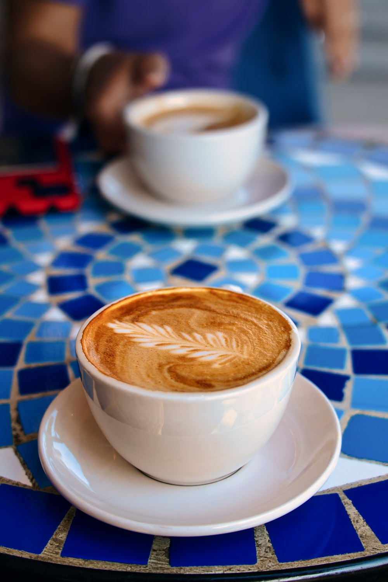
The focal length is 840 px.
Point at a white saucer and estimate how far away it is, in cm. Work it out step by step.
Location: (189, 504)
Opposite edges: (47, 474), (334, 467)
Size in pixels = √((334 − 47)² + (474 − 467)²) = 287 px
Real size ≈ 14.7 cm
Depth = focal length × real size / size in pixels = 840 × 14.7 / 287 = 43.0 cm
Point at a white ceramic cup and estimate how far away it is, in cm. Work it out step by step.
Location: (189, 419)
Opposite edges: (96, 421), (281, 416)
Size in pixels = √((281 − 96)² + (421 − 416)²) = 185 px
Real size ≈ 9.1 cm
Depth = focal length × real size / size in pixels = 840 × 9.1 / 185 = 41.3 cm
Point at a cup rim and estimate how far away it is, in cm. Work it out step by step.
Location: (190, 395)
Opposite edges: (77, 358), (298, 357)
Size in pixels = √((298 − 77)² + (358 − 357)²) = 221 px
Real size ≈ 10.7 cm
Depth = focal length × real size / size in pixels = 840 × 10.7 / 221 = 40.7 cm
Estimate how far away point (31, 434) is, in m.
0.48
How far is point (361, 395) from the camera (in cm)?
51.0
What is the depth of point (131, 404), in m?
0.40
